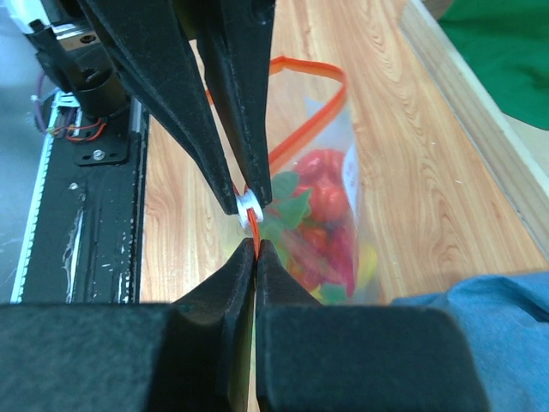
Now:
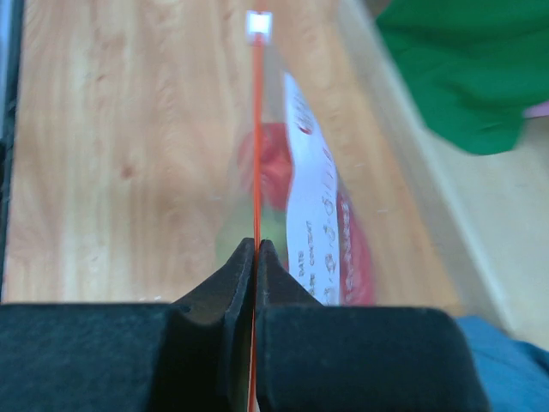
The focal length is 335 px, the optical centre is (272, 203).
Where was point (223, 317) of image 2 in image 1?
on the gripper
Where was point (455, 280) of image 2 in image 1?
[541, 242]
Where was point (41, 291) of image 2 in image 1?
[170, 241]
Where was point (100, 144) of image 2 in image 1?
hidden
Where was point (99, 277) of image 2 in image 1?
[213, 232]
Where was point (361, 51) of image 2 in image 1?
[428, 47]
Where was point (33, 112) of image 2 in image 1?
hidden
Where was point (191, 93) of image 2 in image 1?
[280, 91]
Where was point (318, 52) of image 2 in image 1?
[387, 53]
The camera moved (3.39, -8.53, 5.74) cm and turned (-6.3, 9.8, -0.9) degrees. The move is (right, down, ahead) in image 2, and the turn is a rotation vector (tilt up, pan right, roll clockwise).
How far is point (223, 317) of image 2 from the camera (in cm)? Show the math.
Match in image 1: it moves with the camera, so can't triangulate
Depth by eye ≈ 6.5 cm
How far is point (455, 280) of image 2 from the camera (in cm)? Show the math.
Match in image 1: (541, 242)
Lens distortion: small
With the camera's turn undone = (541, 242) rotated by (6.3, -9.8, 0.9) degrees = (456, 206)
Shift in y = 206 - 280 = -74 px
Pixels from centre = 206 - 203 = 3 px
Depth = (focal length · move down - pixels from centre · move ahead) / shift = (335 · (-8.53) - 3 · 5.74) / (-74) = (-2857.55 - 17.22) / (-74) = -2874.77 / (-74) = 38.8 cm
